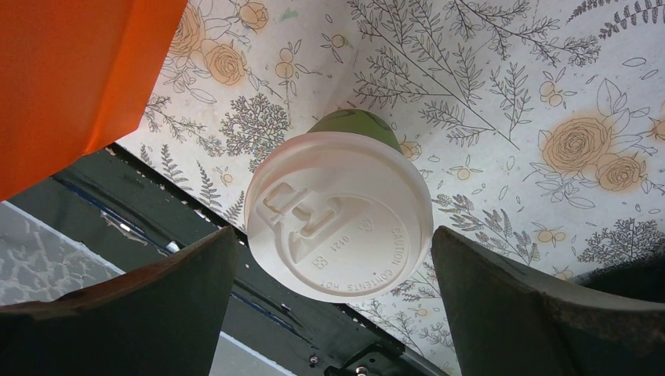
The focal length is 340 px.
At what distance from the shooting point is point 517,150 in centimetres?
24.3

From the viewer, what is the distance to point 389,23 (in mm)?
215

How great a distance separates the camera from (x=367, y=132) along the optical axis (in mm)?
197

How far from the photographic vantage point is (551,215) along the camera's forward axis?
0.863ft

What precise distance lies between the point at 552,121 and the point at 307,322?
11.17 inches

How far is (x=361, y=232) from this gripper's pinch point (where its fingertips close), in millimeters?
12

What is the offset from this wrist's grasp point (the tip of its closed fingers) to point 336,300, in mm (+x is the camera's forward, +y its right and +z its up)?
(22, 1, -37)

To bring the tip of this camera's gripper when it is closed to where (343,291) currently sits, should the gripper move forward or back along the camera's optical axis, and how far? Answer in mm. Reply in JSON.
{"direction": "forward", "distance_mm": 19}

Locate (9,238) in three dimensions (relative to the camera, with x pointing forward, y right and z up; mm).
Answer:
(346, -336, -48)

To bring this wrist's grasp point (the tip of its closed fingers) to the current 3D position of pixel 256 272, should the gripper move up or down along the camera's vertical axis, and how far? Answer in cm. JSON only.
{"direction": "down", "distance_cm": 6.0}

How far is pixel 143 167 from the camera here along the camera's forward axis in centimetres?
29.0

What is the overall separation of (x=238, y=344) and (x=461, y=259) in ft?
1.118

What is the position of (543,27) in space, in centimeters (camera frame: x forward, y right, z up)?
(20.5, 12.7, 10.1)

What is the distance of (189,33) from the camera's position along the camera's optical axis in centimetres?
23.2

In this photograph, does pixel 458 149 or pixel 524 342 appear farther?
pixel 458 149

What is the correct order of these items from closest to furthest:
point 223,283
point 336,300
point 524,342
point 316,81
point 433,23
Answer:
point 524,342
point 223,283
point 336,300
point 433,23
point 316,81

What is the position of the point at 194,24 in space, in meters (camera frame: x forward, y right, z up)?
(0.229, -0.097, 0.114)

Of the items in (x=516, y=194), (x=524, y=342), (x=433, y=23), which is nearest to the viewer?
(x=524, y=342)

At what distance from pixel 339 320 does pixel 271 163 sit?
0.246 metres

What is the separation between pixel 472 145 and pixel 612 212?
0.405 ft

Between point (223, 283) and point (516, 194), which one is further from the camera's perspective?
point (516, 194)

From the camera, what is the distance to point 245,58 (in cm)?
23.6

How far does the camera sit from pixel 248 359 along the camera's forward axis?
392 millimetres

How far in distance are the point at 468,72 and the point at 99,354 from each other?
23.4 cm

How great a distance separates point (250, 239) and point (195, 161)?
15.1 centimetres

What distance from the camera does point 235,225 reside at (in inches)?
12.02

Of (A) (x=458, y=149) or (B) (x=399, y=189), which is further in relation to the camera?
(A) (x=458, y=149)
